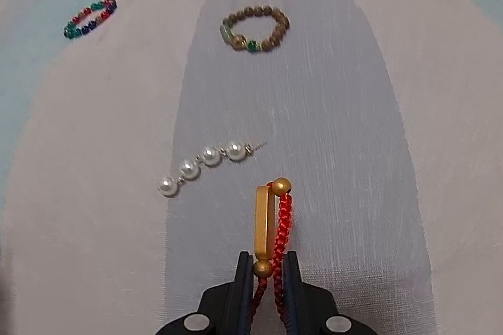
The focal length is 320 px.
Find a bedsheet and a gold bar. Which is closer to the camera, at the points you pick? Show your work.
Bedsheet: pixel (469, 129), depth: about 19.2 cm
Gold bar: pixel (263, 212), depth: about 11.9 cm
Comparison: 11.9 < 19.2
Answer: gold bar
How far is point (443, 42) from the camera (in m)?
0.230
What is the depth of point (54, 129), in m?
0.211
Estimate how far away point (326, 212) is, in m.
0.174
